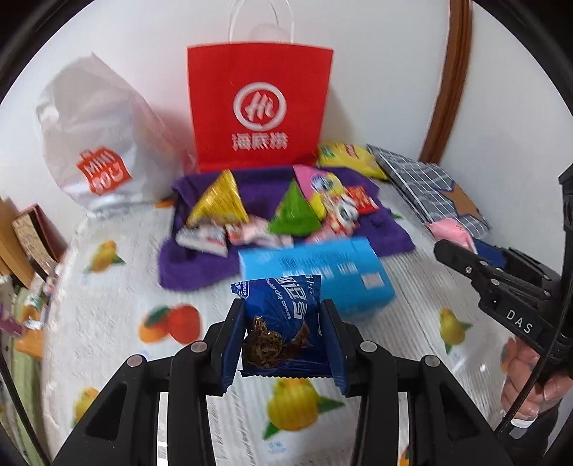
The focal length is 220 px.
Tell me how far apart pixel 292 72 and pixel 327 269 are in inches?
11.79

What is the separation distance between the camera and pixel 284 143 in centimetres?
36.0

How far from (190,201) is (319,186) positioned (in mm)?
208

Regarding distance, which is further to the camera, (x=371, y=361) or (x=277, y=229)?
(x=277, y=229)

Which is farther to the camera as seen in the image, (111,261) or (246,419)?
(111,261)

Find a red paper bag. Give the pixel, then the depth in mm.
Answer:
(259,107), 301 mm

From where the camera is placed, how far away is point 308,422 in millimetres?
164

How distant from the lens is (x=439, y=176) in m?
0.486

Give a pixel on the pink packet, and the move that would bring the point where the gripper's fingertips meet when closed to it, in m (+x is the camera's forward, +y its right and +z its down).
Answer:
(449, 231), offset (0.004, 0.130, -0.049)

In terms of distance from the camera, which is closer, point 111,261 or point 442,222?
point 442,222

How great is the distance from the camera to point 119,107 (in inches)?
7.83

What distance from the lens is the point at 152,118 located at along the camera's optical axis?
0.276m

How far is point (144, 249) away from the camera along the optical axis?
0.939ft

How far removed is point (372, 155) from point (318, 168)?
18.5cm

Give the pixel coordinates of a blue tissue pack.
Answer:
[315,272]

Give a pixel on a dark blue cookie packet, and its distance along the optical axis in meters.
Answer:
(281,322), 0.105 meters

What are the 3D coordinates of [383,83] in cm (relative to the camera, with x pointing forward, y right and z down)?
(39.9, 25.8, -42.2)

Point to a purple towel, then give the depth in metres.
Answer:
(390, 233), 0.308 metres

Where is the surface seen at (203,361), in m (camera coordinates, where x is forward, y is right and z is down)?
(0.068, -0.029, 0.041)

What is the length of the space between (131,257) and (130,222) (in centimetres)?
8.7

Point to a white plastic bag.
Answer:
(96, 143)

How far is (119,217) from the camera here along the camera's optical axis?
32.7cm

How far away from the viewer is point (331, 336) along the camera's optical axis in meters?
0.087
